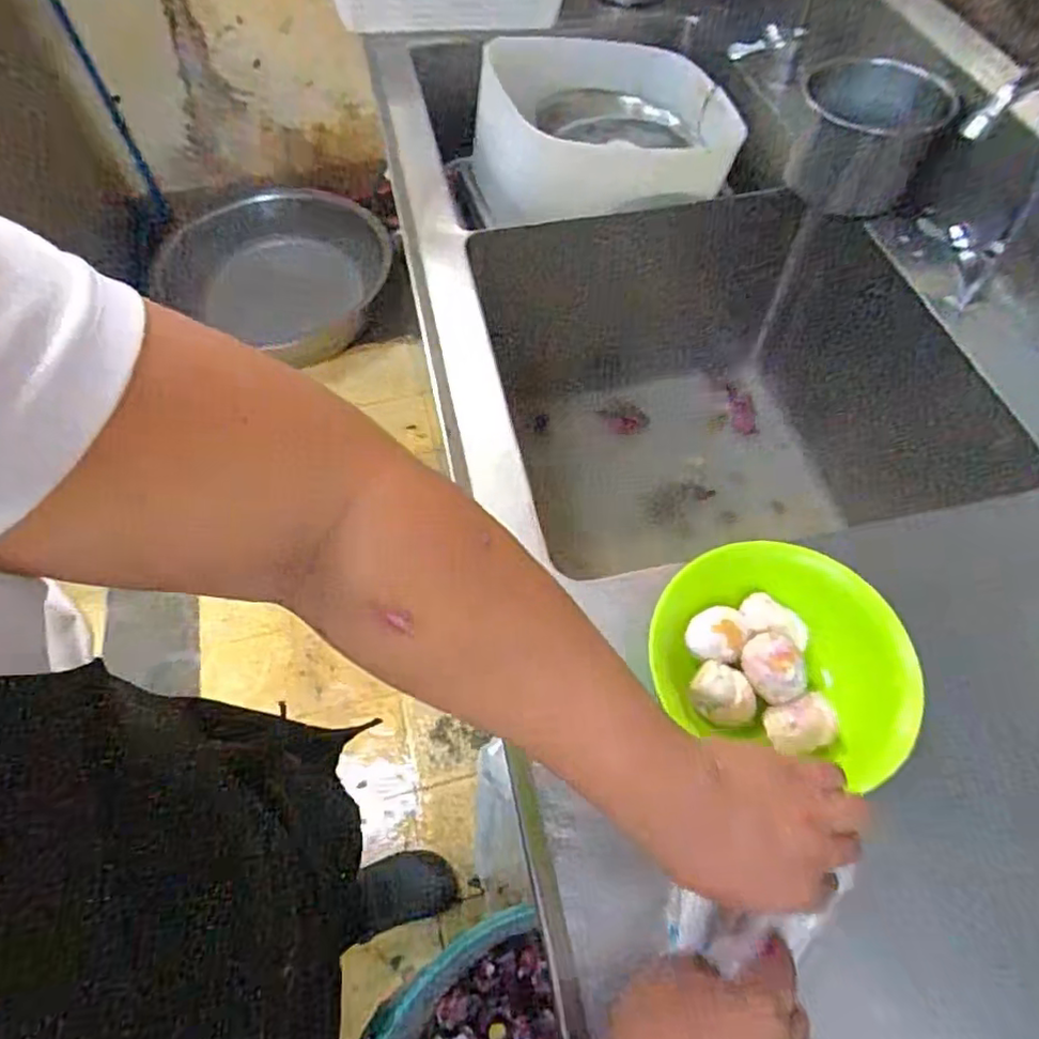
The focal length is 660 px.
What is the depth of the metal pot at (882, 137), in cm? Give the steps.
Edge pixels: (799, 109), (960, 109)
Physical size ≈ 20.8 cm
Apparent size = 960 - 799 = 161 px
Distance from the camera = focal length · physical size / apparent size = 660 · 20.8 / 161 = 85.3 cm
